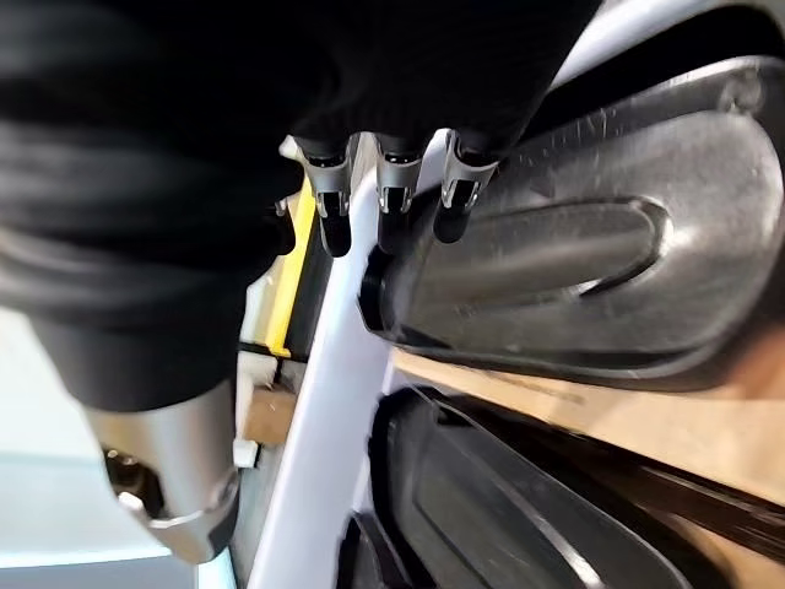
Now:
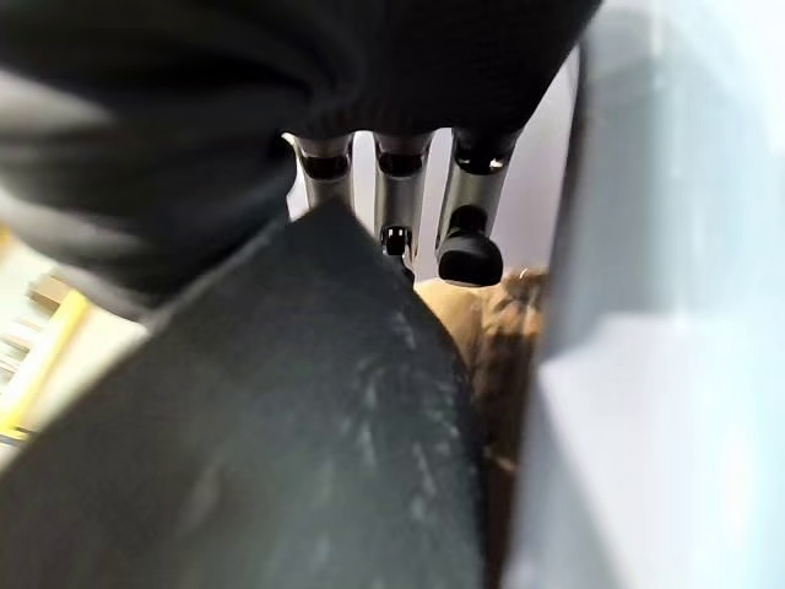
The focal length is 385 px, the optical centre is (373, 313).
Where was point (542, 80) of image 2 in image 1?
on the gripper
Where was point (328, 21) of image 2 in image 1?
on the gripper
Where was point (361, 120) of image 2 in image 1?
on the gripper
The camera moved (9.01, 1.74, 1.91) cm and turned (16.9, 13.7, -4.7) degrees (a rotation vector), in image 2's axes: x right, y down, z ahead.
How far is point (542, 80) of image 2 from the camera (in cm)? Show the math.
Same point in image 1: it moves with the camera, so can't triangulate
Estimated depth: about 7.0 cm
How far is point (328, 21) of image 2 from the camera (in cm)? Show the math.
Same point in image 1: it moves with the camera, so can't triangulate
Estimated depth: about 4.8 cm
